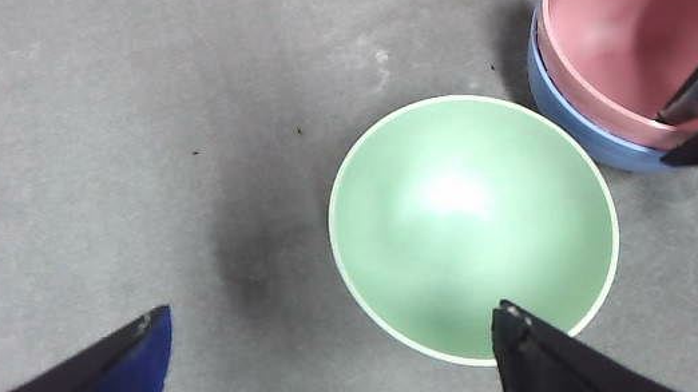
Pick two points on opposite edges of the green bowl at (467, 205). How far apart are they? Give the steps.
Actual span ≈ 15.0 cm
Edges: (342, 275), (601, 179)
Span in pixels = √((601 − 342)² + (275 − 179)²) = 276 px
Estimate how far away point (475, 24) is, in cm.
45.8
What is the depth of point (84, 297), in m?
0.390
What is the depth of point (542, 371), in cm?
10.9
